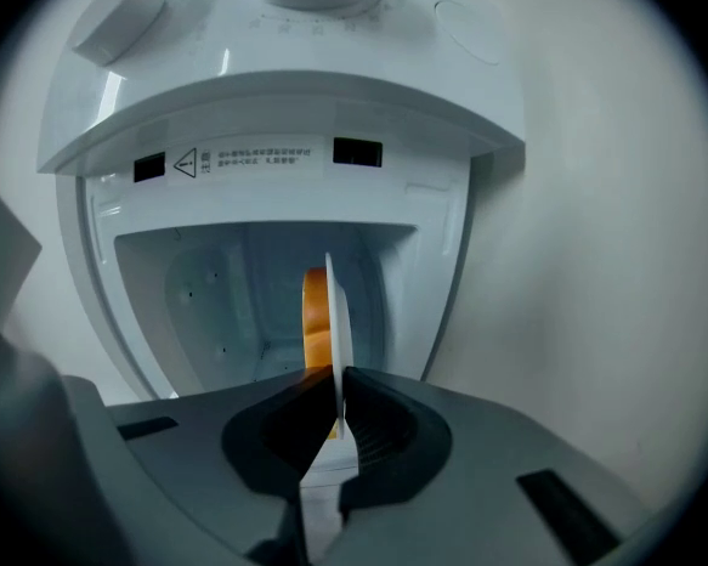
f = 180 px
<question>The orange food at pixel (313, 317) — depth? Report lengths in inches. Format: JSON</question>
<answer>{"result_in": 4.3}</answer>
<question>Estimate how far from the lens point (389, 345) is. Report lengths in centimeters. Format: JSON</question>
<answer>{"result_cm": 13.3}</answer>
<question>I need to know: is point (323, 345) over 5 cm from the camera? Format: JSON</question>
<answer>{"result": true}</answer>
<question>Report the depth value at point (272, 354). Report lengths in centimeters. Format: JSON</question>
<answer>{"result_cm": 36.3}</answer>
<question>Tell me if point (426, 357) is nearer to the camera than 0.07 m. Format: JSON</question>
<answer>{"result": false}</answer>
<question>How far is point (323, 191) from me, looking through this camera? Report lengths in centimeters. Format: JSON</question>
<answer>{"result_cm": 7.4}</answer>
